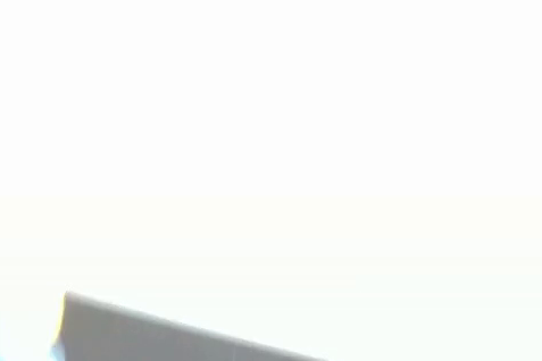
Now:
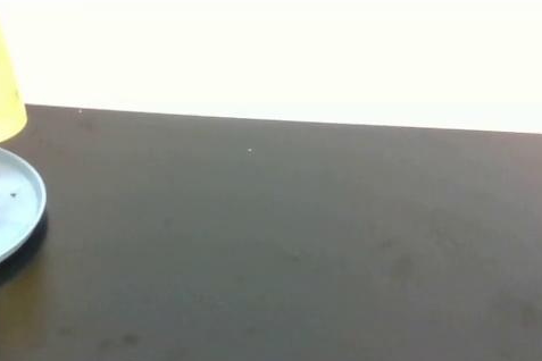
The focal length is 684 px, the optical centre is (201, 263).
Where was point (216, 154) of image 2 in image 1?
[213, 357]
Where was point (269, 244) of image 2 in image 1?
out of view
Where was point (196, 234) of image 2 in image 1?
out of view
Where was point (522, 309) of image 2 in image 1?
out of view
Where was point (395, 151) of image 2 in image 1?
out of view
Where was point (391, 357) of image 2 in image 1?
out of view
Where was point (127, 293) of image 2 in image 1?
out of view
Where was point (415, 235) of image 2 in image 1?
out of view
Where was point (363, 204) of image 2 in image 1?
out of view
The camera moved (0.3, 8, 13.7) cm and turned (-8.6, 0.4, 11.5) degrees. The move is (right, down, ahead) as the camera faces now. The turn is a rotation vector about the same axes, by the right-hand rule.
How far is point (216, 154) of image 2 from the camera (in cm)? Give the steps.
Same point in image 1: (213, 357)
Lens distortion: small
With the camera's turn undone = (213, 357) rotated by (8.6, -0.4, -11.5) degrees = (216, 251)
Shift in y = 251 - 154 = 97 px
Pixels from centre = 251 - 263 = -12 px
Depth = (focal length · move down - pixels from centre · move ahead) / shift = (684 · 8 - (-12) · 13.7) / 97 = (5472 - (-164.4)) / 97 = 5636.4 / 97 = 58.1 cm
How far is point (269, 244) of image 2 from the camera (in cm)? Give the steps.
Same point in image 1: out of view, so can't triangulate
Depth ≈ 49.1 cm
